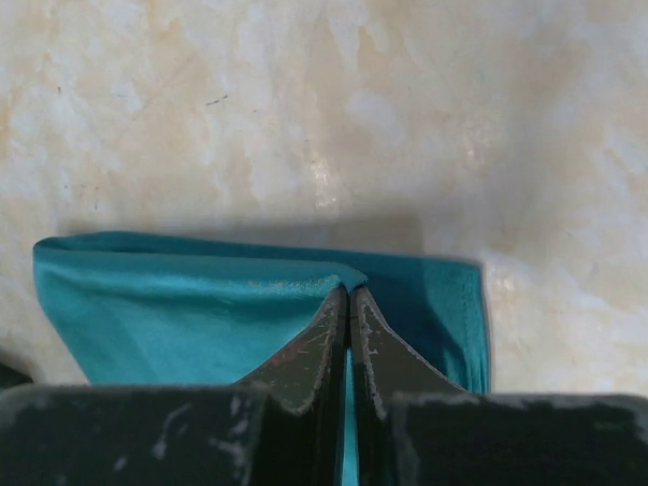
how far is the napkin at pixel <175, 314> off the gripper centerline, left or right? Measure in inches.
left 3.5
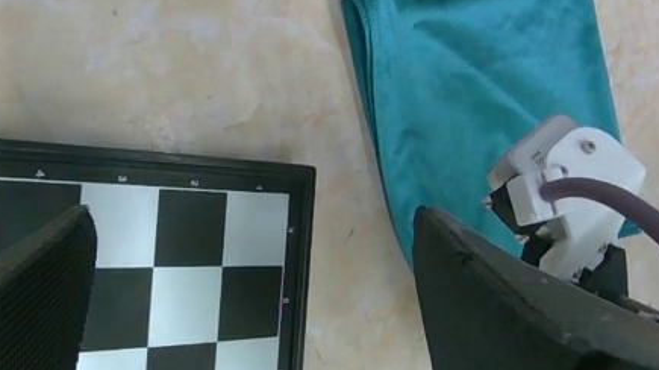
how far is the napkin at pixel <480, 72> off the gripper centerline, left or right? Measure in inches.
right 5.9
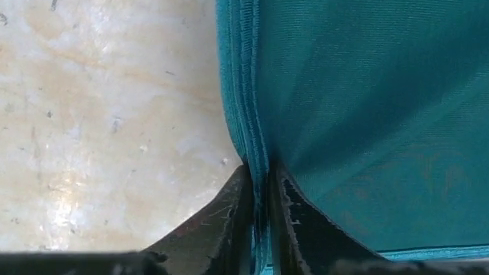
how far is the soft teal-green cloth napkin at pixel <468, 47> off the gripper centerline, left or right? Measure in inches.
right 2.5
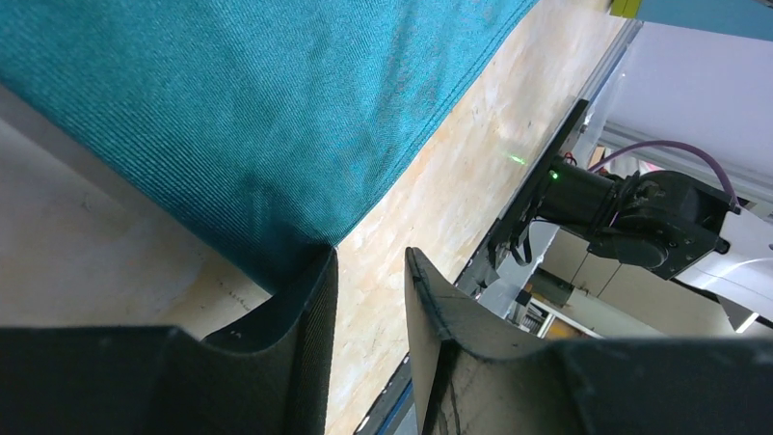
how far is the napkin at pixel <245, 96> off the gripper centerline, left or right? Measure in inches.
left 1.1
